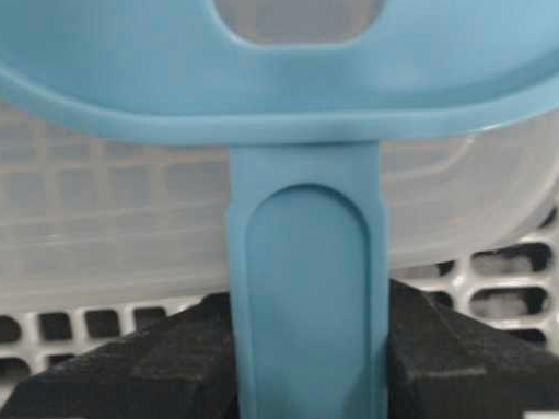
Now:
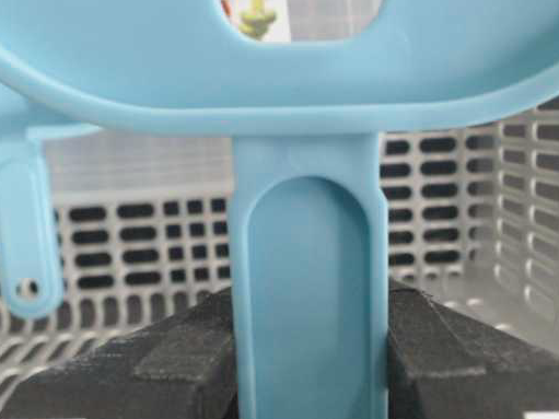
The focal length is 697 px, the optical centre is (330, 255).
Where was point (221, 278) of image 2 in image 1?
hidden
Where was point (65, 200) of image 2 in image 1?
out of view
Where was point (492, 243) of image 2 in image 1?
out of view
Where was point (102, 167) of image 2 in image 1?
out of view
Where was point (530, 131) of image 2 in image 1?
out of view
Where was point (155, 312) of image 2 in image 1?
out of view
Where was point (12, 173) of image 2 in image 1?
out of view
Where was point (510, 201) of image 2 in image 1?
out of view
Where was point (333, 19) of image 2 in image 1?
out of view
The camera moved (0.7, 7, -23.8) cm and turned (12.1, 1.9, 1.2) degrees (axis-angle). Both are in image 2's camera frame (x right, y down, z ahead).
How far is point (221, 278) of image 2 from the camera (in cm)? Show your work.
Match in image 1: hidden, so can't triangulate
Depth ≈ 44.7 cm
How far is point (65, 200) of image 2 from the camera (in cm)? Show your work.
Match in image 1: out of view, so can't triangulate
Depth ≈ 35.6 cm
